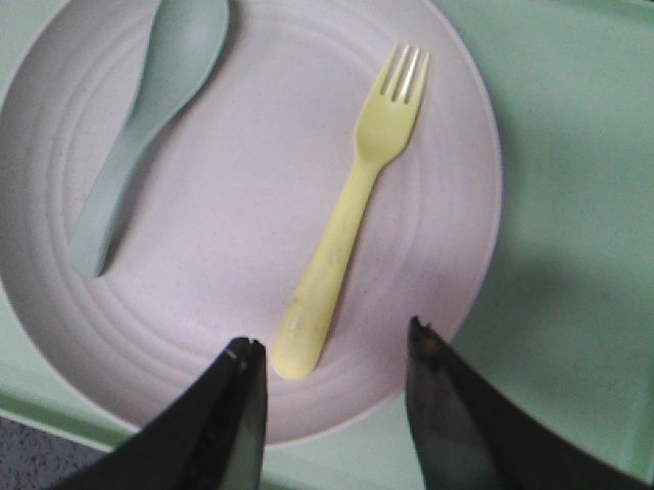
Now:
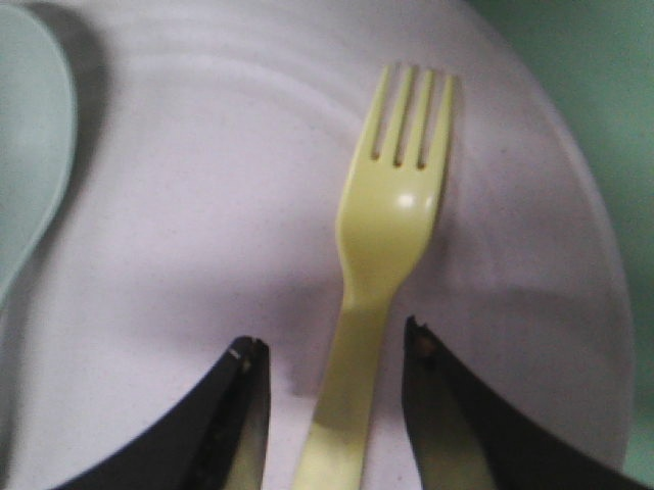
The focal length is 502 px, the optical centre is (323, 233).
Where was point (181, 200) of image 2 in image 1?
[266, 103]
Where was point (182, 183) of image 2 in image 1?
[268, 93]
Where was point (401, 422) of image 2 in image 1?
[372, 254]
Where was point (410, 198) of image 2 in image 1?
[397, 119]
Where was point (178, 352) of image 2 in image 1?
[244, 193]
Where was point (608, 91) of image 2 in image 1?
[515, 82]
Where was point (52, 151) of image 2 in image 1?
[204, 56]
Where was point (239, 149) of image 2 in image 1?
[305, 79]
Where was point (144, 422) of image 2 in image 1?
[213, 234]
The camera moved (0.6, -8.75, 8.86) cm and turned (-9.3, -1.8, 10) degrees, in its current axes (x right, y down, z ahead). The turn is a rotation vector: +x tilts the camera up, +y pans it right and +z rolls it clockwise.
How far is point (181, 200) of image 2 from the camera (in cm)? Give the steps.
Match in image 1: (266, 103)
Lens distortion: small
Without the rotation = (266, 103) rotated by (9.3, 1.8, -10) degrees = (249, 24)
Shift in y = 24 − 200 = -176 px
Pixels from centre = 24 − 233 = -209 px
Depth = (focal length × move down − pixels from centre × move ahead) ÷ shift = (502 × (-8.75) − (-209) × 8.86) ÷ (-176) = (-4392.5 − (-1851.74)) ÷ (-176) = -2540.76 ÷ (-176) = 14.4 cm
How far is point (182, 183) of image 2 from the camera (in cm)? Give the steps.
Match in image 1: (268, 93)
Lens distortion: small
Without the rotation = (268, 93) rotated by (9.3, 1.8, -10) degrees = (249, 13)
Shift in y = 13 − 183 = -170 px
Pixels from centre = 13 − 233 = -220 px
Depth = (focal length × move down − pixels from centre × move ahead) ÷ shift = (502 × (-8.75) − (-220) × 8.86) ÷ (-170) = (-4392.5 − (-1949.2)) ÷ (-170) = -2443.3 ÷ (-170) = 14.4 cm
